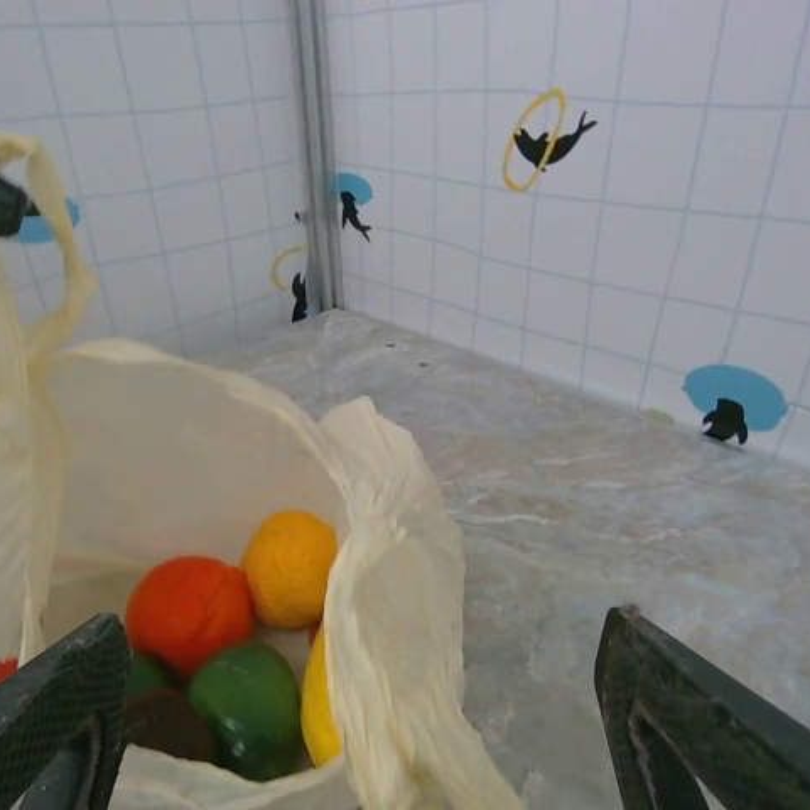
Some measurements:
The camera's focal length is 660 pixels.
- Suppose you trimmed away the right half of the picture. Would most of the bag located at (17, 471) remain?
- Yes
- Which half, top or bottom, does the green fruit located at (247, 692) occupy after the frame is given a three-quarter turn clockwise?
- Bottom
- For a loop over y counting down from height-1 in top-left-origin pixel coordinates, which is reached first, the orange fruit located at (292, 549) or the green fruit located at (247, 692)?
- The green fruit
